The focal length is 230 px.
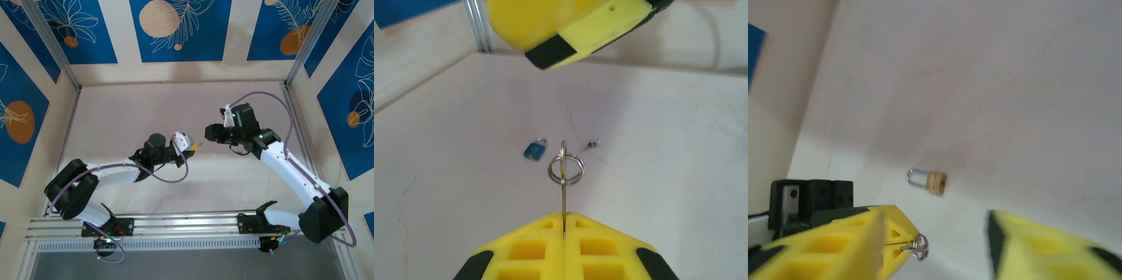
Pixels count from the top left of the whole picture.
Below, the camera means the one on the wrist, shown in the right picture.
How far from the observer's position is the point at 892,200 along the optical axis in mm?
390

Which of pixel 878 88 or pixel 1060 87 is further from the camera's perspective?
pixel 878 88

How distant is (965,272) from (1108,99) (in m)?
0.262

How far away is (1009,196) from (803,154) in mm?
559

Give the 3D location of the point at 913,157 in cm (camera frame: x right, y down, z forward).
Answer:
(-3.4, 2.9, 38.3)

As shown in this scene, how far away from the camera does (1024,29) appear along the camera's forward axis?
1.028 ft

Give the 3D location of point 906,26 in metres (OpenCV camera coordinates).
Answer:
(-0.057, -0.234, 0.470)

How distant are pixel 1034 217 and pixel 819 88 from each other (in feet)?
2.033

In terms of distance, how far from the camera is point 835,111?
0.564 meters

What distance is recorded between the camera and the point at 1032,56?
0.982ft

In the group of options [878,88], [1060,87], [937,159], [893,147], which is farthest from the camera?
[878,88]

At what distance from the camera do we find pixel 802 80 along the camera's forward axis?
682 mm

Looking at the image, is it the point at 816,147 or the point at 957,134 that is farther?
the point at 816,147

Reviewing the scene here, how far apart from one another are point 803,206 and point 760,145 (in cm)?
58.6

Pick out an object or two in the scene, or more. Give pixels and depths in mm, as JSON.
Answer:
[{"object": "small padlock", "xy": [928, 179], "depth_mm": 341}]

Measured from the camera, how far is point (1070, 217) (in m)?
0.239

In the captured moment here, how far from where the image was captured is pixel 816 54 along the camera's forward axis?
703 mm

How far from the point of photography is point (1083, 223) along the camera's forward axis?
0.231m
